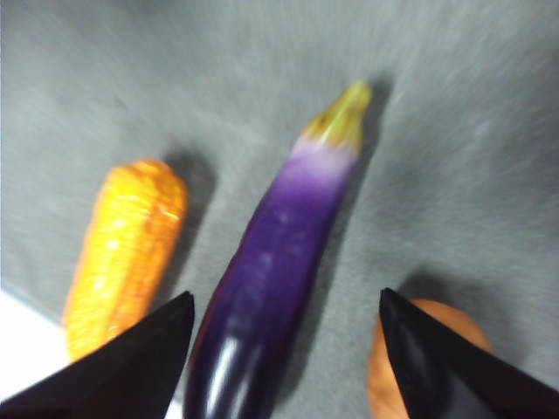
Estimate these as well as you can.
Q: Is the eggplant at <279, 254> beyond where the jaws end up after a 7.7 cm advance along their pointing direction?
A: No.
